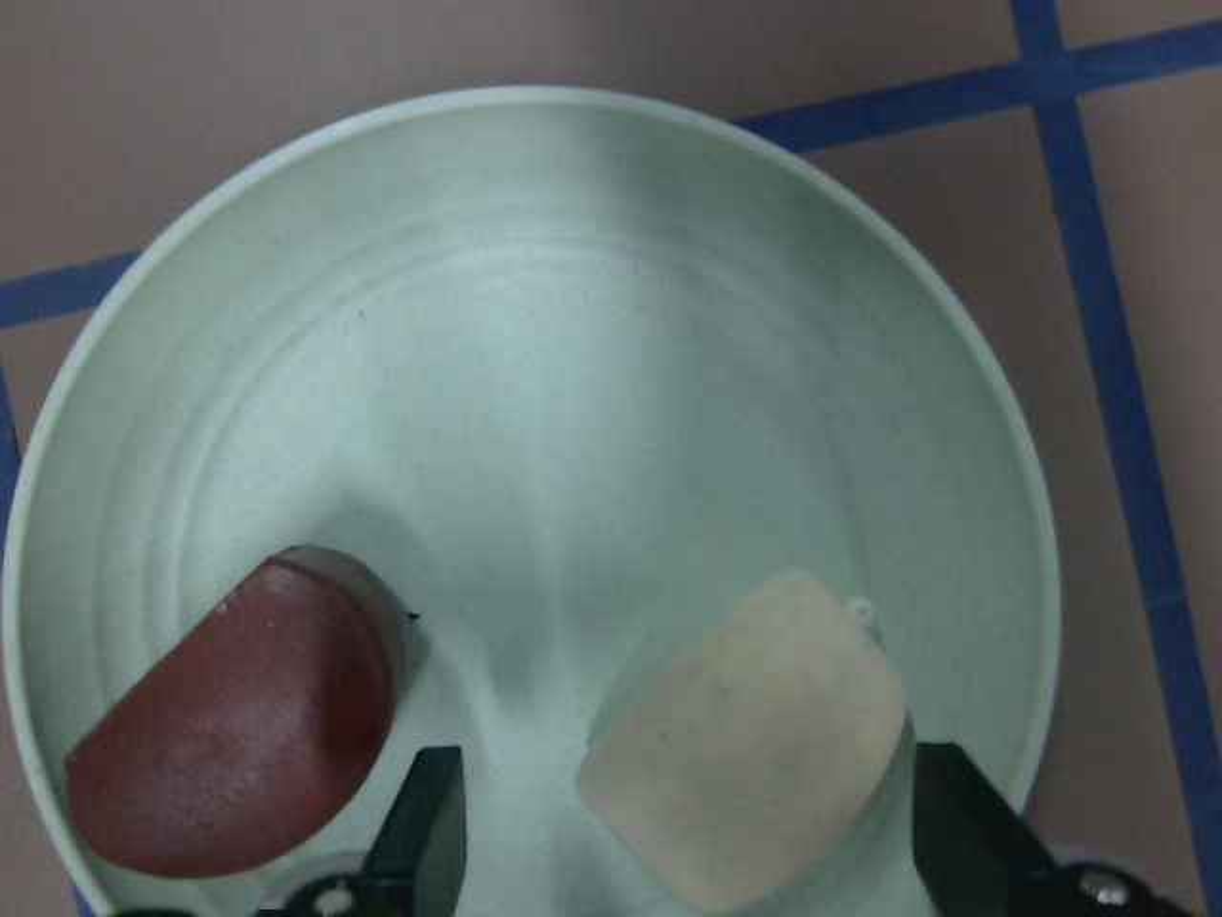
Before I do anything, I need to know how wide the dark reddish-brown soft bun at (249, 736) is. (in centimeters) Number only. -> 4.0
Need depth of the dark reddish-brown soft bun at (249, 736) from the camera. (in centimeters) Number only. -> 15.2
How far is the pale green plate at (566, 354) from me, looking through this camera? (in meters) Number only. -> 0.187
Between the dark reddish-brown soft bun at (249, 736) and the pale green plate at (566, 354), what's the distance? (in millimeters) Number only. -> 94
